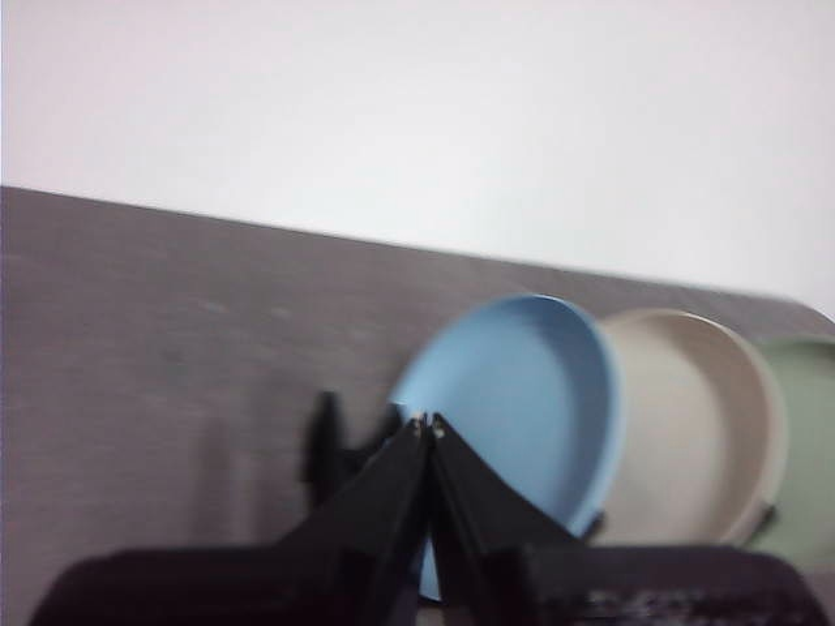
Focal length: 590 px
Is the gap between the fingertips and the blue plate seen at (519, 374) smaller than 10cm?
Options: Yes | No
No

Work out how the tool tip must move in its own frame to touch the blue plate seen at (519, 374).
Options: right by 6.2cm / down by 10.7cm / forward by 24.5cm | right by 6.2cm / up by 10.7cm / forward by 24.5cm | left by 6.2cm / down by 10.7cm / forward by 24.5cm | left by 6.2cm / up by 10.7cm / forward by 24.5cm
right by 6.2cm / down by 10.7cm / forward by 24.5cm

